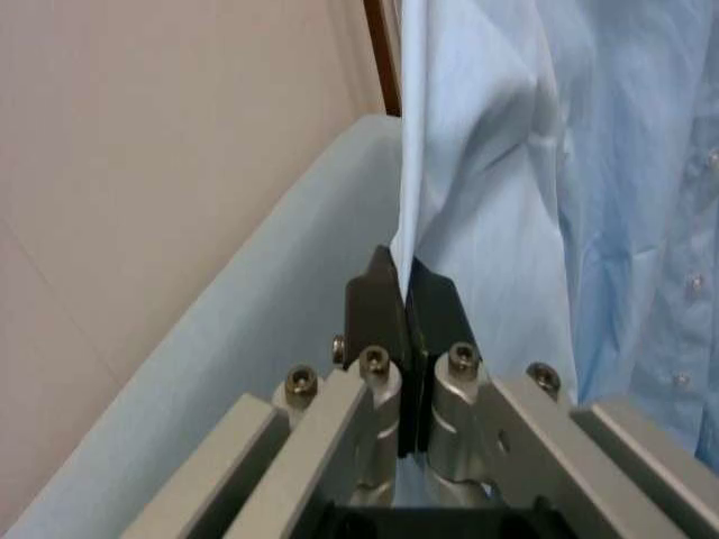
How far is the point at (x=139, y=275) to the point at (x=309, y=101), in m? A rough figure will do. Best guess: 0.47 m.
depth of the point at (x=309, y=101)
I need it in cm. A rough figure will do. It's about 82 cm away.
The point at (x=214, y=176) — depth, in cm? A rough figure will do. Roughly 61 cm from the viewpoint.
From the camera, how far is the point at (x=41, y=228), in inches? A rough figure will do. It's 16 in away.
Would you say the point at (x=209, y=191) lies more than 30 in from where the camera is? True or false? False.
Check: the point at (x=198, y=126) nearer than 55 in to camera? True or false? True.
